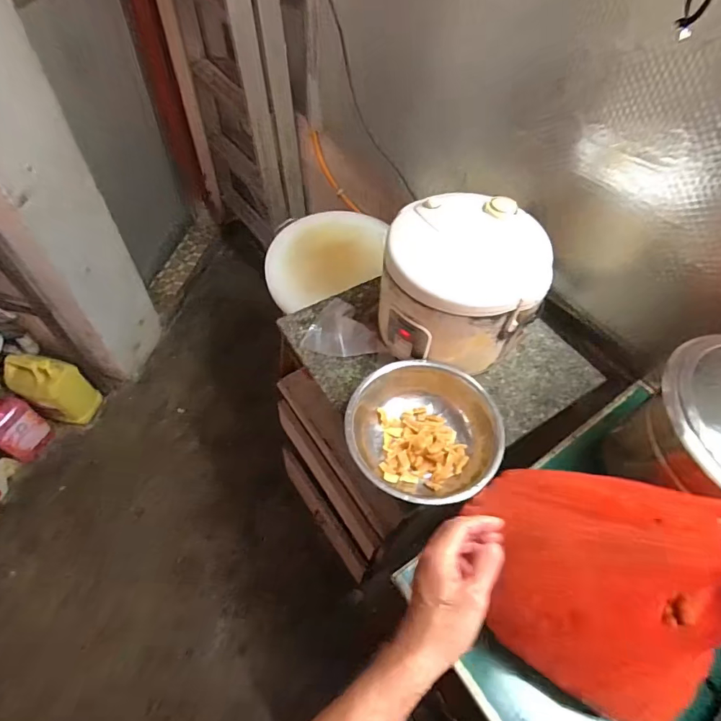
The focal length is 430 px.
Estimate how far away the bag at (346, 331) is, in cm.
85.3
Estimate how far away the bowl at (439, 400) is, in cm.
68.7
